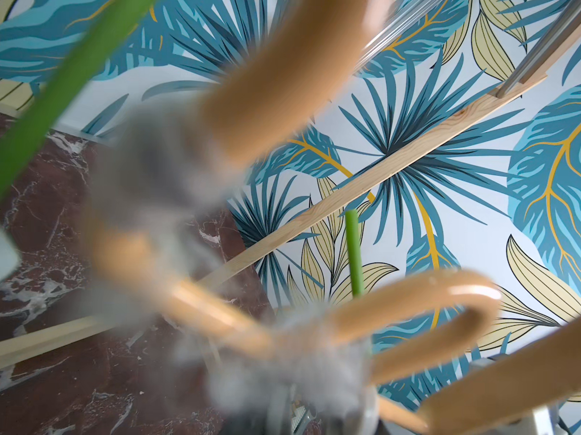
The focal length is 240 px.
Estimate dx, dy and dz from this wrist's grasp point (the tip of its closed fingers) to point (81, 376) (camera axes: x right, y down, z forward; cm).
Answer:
(-24.3, 12.0, 19.4)

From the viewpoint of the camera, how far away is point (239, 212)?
0.798 meters

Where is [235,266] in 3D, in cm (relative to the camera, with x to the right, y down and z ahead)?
(-9.2, 7.6, 41.3)

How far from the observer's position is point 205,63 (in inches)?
19.38

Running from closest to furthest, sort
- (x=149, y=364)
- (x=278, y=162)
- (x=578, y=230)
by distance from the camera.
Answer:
(x=149, y=364) < (x=578, y=230) < (x=278, y=162)

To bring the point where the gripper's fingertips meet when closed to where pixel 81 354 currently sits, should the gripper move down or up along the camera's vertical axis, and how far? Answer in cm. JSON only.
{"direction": "down", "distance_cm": 10.2}

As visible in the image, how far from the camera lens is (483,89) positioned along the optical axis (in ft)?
1.767

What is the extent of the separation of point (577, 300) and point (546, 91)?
40.4cm

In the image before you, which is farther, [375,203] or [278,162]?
[278,162]

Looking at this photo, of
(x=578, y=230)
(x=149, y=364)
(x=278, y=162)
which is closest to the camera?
(x=149, y=364)

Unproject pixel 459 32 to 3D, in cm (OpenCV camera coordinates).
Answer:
(40.8, -41.8, 56.8)

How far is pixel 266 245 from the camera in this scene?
38.5 centimetres

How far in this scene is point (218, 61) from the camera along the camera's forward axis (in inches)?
19.63

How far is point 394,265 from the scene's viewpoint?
596 mm

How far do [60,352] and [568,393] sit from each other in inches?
16.40

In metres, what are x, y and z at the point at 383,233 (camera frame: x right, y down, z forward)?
(0.237, 0.038, 0.612)

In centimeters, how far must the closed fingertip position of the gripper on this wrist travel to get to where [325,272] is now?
58.9

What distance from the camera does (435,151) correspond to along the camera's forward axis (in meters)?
0.572

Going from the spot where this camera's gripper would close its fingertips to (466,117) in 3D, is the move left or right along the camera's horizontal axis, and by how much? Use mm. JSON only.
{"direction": "right", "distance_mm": 214}

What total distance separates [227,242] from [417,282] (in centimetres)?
62.2

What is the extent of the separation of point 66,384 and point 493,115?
0.837 meters

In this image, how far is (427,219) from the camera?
57.1 centimetres

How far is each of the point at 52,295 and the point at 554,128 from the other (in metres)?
0.891

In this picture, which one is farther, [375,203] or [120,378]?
[375,203]

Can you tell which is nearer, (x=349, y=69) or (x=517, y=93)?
(x=349, y=69)

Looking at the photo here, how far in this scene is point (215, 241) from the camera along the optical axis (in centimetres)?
61.7

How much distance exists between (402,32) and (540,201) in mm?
501
